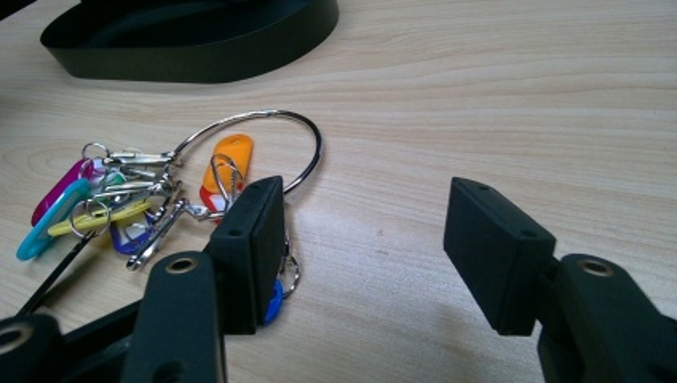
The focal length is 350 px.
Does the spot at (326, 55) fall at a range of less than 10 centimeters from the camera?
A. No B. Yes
A. No
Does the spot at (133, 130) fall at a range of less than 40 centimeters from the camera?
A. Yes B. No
A. Yes
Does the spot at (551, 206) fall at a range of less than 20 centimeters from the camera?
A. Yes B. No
A. Yes
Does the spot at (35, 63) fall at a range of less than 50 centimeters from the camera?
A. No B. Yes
B. Yes
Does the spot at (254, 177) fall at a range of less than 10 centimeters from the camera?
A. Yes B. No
B. No
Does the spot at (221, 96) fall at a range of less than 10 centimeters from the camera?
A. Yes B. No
B. No
